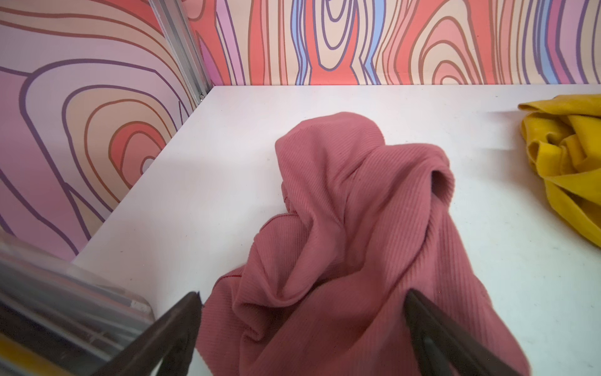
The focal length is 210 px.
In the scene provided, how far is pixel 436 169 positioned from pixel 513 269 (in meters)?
0.14

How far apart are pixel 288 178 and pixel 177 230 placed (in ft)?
0.47

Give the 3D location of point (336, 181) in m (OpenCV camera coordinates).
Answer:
(0.022, -0.002, 0.135)

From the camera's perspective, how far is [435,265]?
0.310 ft

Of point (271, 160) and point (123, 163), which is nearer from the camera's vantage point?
point (271, 160)

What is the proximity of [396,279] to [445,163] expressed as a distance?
0.193ft

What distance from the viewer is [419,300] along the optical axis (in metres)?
0.08

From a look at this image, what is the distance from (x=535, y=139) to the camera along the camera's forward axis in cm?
20.1

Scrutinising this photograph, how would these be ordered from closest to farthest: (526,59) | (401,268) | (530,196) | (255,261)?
1. (401,268)
2. (255,261)
3. (530,196)
4. (526,59)

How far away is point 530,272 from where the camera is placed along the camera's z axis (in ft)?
0.54

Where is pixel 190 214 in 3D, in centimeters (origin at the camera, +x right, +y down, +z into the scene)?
(-11.9, 3.0, 22.4)

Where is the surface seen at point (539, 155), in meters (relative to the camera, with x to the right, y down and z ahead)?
(0.216, -0.025, 0.190)

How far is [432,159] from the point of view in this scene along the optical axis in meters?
0.10

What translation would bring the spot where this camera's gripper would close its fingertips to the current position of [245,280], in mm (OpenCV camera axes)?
(-34, 5, 37)

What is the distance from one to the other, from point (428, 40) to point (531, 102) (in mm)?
178

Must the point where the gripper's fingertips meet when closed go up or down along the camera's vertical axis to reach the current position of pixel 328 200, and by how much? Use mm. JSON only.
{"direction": "up", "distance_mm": 41}

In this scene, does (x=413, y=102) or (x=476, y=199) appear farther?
(x=413, y=102)

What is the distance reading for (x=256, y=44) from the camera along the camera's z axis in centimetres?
38.9

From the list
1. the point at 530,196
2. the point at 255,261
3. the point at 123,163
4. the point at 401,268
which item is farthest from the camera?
the point at 123,163

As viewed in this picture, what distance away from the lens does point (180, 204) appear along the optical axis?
234 mm

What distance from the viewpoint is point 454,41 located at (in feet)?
1.13

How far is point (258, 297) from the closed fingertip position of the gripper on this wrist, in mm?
44

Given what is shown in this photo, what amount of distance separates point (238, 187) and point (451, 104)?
32.7 centimetres

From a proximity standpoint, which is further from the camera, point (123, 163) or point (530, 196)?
point (123, 163)

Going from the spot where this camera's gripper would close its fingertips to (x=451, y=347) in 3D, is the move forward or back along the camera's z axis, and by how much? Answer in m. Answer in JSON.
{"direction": "back", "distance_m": 0.032}

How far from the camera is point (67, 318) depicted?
0.353 ft

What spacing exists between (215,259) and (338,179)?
0.439 feet
